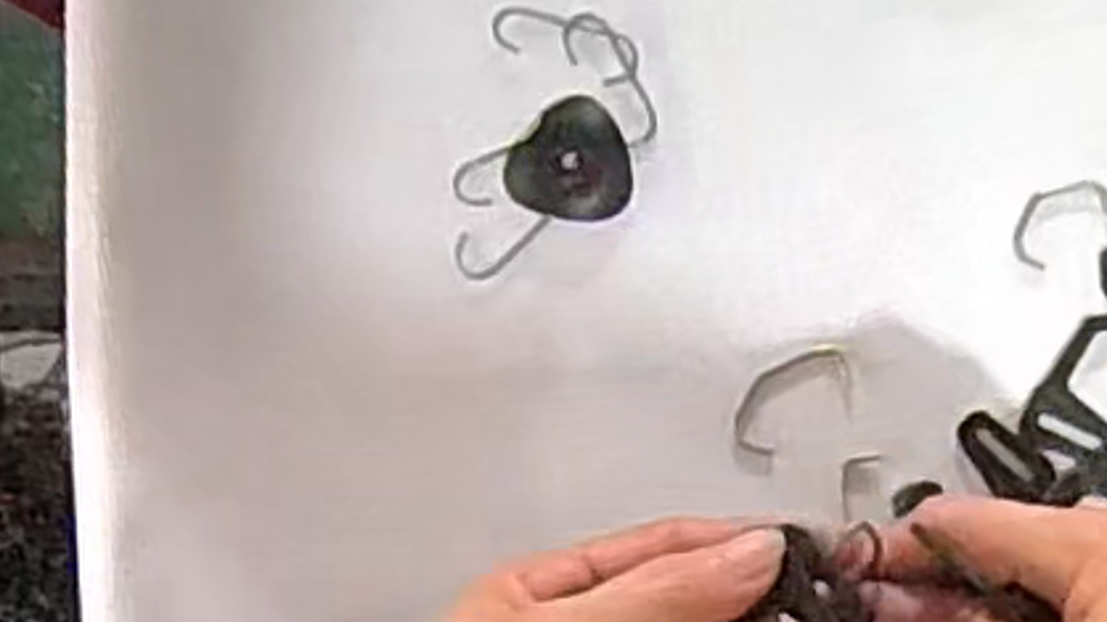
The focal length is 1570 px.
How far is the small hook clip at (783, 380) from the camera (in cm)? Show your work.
Edge pixels: (730, 433), (855, 370)
Physical size ≈ 4.0 cm
Size in the image = √((855 − 730)² + (433 − 370)²) = 140 px
Distance = focal length × physical size ÷ size in the image = 1570 × 4.0 ÷ 140 = 44.9 cm
